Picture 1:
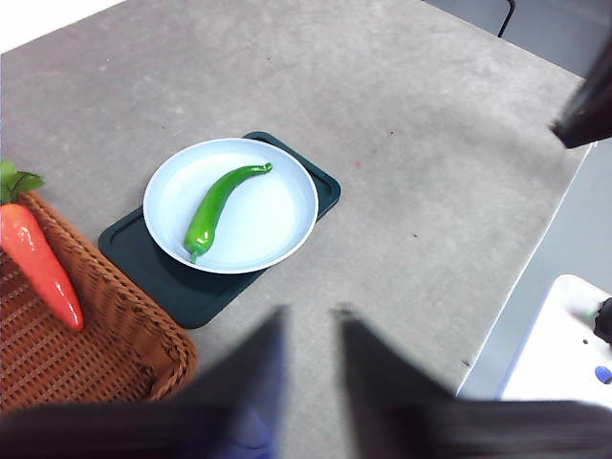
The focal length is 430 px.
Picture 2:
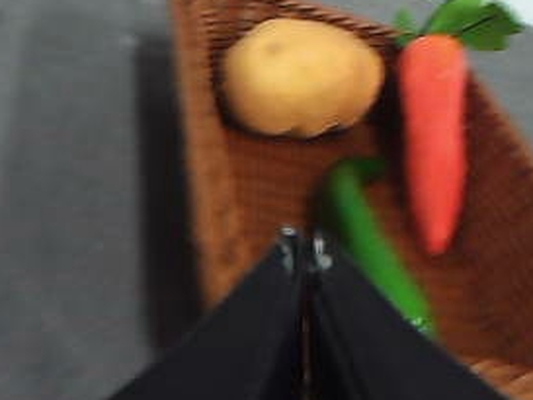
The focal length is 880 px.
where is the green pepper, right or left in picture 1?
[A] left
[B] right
A

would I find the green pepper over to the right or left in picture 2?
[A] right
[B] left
A

